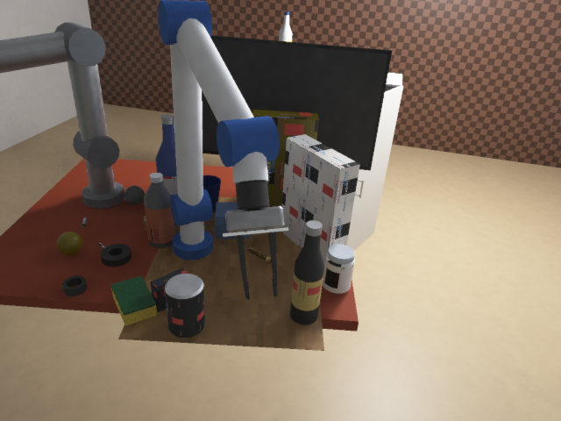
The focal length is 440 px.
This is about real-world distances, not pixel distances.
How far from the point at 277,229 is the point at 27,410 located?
149.8 cm

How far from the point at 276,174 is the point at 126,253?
448 mm

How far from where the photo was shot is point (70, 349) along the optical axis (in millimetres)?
1908

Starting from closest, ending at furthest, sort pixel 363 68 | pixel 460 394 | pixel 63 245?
pixel 63 245 → pixel 363 68 → pixel 460 394

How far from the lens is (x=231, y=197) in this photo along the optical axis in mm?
1382

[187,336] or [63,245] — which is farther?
[63,245]

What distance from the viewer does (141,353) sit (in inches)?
75.20

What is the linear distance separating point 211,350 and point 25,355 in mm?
780

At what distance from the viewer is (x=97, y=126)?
1185 millimetres

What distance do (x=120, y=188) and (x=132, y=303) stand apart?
1.730 ft

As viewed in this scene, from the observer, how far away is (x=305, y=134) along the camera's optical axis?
1.12 metres

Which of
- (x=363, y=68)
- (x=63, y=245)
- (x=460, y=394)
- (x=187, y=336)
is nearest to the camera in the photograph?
(x=187, y=336)

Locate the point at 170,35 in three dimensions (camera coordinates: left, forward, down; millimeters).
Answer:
(203, 810, -322)

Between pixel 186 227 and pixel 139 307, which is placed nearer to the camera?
pixel 139 307

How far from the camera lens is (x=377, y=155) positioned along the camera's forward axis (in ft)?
8.01

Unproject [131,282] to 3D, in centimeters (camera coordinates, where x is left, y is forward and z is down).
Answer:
(32.5, 95.4, 15.7)

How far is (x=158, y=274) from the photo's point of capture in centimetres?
103.7

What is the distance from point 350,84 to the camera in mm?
1250

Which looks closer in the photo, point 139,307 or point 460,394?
point 139,307

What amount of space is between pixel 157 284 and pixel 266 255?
0.981 feet

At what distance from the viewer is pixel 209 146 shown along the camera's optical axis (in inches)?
54.99

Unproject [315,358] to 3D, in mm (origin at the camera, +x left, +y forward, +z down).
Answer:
(-153, 1946, 654)

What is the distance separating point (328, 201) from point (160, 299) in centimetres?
42.7
